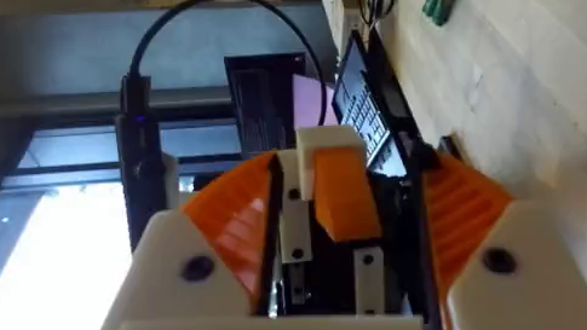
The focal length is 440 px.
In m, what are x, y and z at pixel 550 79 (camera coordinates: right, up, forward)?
(0.191, 0.064, 0.313)

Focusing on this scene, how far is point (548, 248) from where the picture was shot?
126 mm

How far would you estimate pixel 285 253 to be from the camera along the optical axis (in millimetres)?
277

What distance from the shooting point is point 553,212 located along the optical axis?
1.045ft

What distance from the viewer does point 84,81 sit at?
350.2 cm

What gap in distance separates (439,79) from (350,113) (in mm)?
430

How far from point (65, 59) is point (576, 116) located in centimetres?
368.1

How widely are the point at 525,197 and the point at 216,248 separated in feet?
1.017

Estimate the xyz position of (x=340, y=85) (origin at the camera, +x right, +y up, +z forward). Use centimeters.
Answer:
(10.9, 18.4, 100.8)

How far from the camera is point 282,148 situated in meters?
2.724

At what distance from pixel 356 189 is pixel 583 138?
20.0 cm

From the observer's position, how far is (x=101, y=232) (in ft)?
10.593

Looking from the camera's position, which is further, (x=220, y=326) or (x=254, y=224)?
(x=254, y=224)

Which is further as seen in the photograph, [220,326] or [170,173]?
[170,173]

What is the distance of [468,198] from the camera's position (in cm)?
15.0

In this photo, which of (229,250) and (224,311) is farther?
(229,250)

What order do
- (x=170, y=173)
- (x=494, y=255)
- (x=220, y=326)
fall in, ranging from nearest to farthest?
(x=220, y=326) → (x=494, y=255) → (x=170, y=173)

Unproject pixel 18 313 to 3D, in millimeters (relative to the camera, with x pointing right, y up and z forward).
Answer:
(-1623, -884, 2837)

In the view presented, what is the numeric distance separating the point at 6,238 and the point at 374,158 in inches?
118.88

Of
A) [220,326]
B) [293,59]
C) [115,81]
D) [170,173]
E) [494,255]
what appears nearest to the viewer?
[220,326]

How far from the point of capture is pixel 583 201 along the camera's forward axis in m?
0.284

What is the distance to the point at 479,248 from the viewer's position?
0.419 ft

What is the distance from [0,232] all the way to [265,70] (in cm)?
213.5
